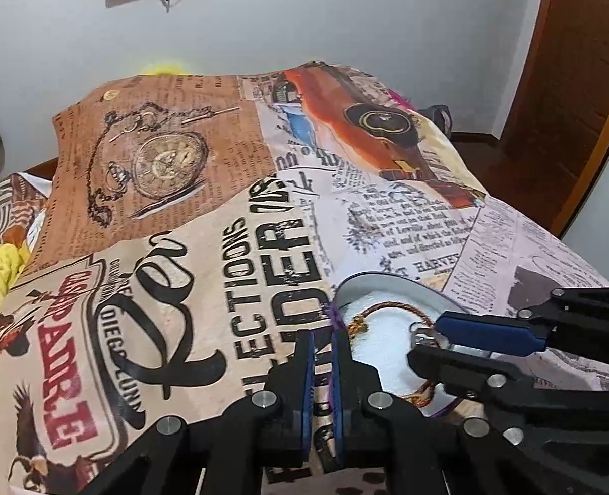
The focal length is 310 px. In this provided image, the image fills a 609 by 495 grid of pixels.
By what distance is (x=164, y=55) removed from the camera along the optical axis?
3.288ft

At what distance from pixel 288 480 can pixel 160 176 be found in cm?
43.6

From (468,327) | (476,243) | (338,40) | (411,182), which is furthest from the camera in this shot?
(338,40)

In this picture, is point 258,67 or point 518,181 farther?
point 518,181

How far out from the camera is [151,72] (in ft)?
3.380

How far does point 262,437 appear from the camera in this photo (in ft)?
0.221

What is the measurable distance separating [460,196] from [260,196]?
212mm

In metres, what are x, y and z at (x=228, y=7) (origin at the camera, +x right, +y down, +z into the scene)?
(-0.326, -0.967, 0.943)

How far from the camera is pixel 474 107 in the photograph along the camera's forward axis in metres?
1.649

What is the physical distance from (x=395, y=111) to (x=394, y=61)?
1.003 meters

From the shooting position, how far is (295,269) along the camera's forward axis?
226mm

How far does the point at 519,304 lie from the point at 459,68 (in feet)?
5.862

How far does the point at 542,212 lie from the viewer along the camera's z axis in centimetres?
135.4

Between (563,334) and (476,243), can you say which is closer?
(563,334)

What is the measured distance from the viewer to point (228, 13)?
96.4 centimetres

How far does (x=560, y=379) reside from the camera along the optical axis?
14.9cm

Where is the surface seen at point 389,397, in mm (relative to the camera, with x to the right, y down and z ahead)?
(23, 42, 76)

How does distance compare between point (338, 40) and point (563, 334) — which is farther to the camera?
point (338, 40)

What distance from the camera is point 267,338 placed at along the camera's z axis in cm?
18.2

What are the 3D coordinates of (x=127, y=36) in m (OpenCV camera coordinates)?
(-0.723, -0.847, 0.874)

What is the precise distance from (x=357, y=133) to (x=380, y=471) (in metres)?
0.561

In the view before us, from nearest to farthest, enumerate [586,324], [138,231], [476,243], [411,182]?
1. [586,324]
2. [476,243]
3. [411,182]
4. [138,231]

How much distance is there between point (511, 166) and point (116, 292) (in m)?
2.202
